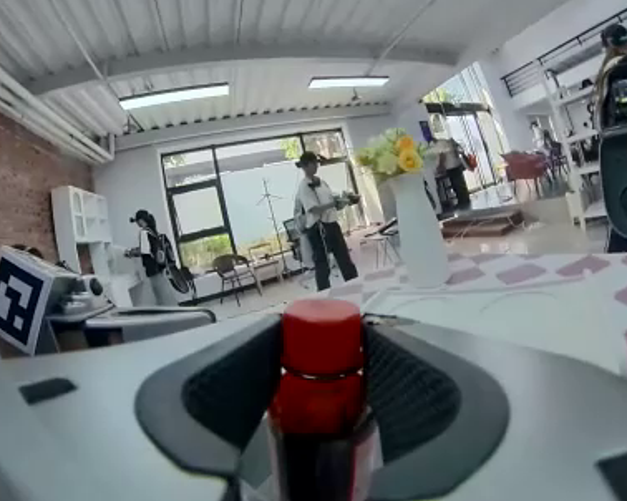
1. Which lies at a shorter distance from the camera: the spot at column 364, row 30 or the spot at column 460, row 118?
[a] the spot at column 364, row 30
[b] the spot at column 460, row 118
a
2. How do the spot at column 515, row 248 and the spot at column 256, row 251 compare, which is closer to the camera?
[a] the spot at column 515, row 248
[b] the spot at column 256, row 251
a
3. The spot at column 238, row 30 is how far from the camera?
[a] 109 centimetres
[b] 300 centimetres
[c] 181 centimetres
c
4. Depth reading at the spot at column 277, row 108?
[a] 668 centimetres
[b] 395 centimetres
b
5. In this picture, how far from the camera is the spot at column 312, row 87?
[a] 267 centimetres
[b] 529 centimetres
a
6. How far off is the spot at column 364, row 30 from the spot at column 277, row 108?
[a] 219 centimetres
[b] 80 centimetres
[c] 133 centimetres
a
